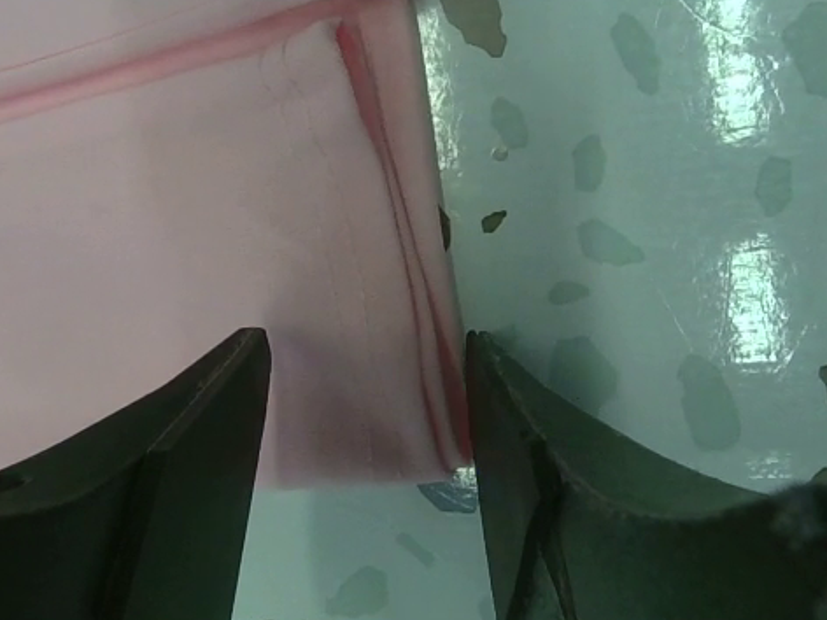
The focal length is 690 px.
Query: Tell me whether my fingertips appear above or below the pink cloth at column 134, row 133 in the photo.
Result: below
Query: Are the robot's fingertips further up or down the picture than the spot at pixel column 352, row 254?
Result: down
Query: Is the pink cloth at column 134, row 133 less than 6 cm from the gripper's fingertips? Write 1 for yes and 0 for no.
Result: 0
